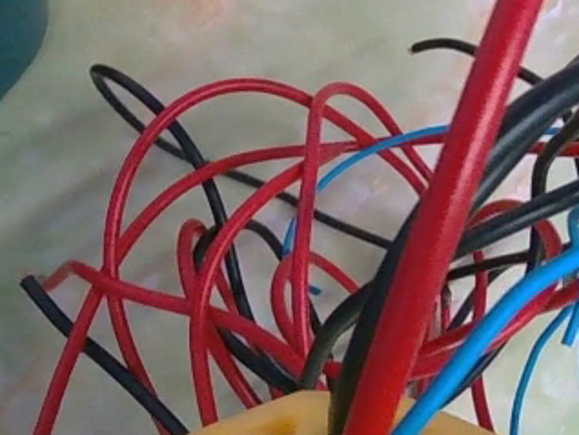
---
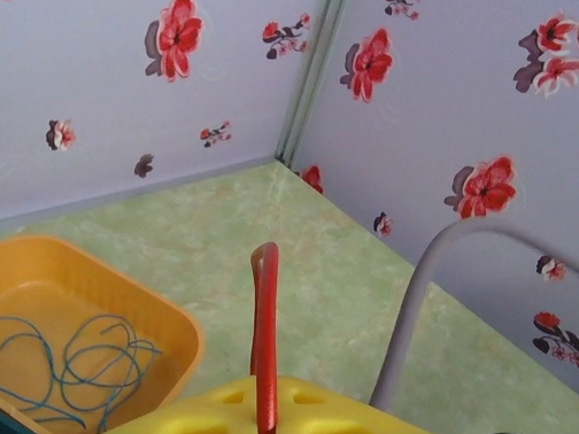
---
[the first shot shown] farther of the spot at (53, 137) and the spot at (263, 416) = The spot at (53, 137).
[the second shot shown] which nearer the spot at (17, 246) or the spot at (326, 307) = The spot at (17, 246).
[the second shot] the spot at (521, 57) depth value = 61 centimetres.
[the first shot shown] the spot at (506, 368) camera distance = 22 centimetres.
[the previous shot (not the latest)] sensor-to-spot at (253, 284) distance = 23 centimetres.
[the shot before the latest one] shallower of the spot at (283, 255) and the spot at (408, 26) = The spot at (283, 255).
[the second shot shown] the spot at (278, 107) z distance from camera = 84 centimetres.
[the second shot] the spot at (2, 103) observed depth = 50 centimetres.
